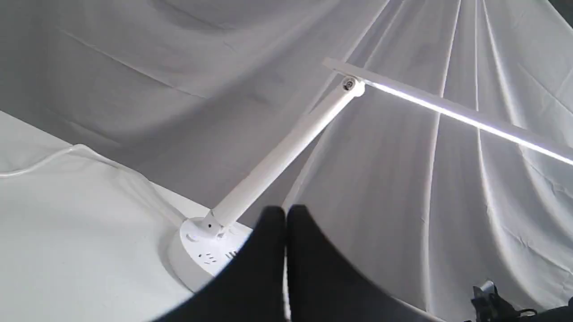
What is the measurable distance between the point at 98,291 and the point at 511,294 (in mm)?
1684

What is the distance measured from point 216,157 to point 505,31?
1.106m

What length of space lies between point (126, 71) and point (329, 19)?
0.690 metres

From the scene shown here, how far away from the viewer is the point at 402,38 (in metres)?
1.397

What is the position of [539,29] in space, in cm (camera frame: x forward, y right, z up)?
(144.9, 91.7, 38.7)

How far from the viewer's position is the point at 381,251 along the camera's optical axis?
1442 millimetres

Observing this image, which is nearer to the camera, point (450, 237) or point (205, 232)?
point (205, 232)

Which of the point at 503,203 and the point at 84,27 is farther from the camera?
the point at 503,203

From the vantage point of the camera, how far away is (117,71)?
4.321ft

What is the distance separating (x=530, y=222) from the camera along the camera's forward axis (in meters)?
1.576

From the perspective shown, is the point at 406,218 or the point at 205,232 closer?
the point at 205,232

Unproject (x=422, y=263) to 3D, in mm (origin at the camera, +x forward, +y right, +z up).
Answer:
(1489, 517, -461)

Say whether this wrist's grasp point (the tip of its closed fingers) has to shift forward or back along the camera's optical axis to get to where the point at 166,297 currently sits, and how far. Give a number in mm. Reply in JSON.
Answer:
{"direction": "forward", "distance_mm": 331}

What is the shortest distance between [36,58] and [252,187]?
1.096 meters

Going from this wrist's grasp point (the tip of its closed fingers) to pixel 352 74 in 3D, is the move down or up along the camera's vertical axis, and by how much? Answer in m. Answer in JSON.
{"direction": "up", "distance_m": 0.104}

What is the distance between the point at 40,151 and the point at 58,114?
85.2 centimetres

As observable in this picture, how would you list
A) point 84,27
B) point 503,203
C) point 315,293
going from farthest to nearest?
point 503,203 → point 84,27 → point 315,293

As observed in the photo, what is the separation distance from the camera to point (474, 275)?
1.556 m

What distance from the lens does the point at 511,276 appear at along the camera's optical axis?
158.4cm

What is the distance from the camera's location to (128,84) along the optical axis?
1329 mm

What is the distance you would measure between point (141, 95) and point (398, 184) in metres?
0.926

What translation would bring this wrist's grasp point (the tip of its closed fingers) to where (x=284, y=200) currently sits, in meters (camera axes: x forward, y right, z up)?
(1.262, 0.007, -0.187)

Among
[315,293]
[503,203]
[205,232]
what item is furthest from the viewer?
[503,203]

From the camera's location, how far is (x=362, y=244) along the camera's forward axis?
1.422m

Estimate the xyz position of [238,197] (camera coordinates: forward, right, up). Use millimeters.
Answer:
(545, -59, -82)

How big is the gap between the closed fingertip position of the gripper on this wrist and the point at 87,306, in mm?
348

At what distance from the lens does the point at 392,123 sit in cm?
139.0
